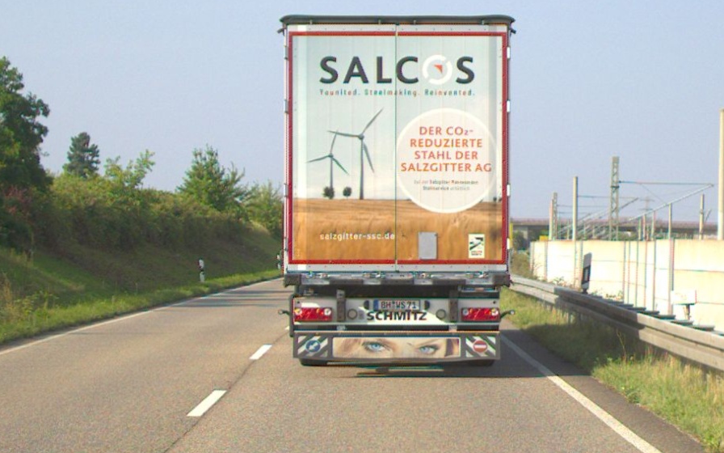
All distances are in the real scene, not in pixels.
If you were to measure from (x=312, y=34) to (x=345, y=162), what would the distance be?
4.71ft

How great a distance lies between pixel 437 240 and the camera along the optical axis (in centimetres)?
3049

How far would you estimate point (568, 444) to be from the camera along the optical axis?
21.3 m

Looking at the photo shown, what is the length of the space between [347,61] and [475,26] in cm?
148

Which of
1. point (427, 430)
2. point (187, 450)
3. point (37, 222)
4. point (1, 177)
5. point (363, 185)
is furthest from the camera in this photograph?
point (37, 222)

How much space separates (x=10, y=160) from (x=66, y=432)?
168ft

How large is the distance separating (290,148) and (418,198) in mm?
1501

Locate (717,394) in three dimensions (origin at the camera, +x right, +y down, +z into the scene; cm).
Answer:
(336, 157, 2610)

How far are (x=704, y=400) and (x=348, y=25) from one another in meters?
7.66

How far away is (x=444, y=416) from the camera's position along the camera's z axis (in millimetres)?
24798

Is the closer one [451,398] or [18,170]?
[451,398]

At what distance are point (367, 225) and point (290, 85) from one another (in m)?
1.74

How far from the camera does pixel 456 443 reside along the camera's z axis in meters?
21.2

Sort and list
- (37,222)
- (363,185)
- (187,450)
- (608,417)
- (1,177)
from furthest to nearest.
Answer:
(37,222), (1,177), (363,185), (608,417), (187,450)

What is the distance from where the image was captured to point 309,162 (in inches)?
1195

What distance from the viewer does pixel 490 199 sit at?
30261 millimetres

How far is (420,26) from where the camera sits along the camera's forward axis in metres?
30.5

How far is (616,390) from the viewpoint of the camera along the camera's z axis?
28.7m

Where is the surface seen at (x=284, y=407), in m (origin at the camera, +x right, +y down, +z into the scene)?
(-0.74, 1.71, 26.41)

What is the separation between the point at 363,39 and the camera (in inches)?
1192

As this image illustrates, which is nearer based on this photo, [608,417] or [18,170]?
[608,417]

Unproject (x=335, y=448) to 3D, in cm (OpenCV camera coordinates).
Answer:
(-20, 166, 2089)

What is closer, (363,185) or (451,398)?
(451,398)
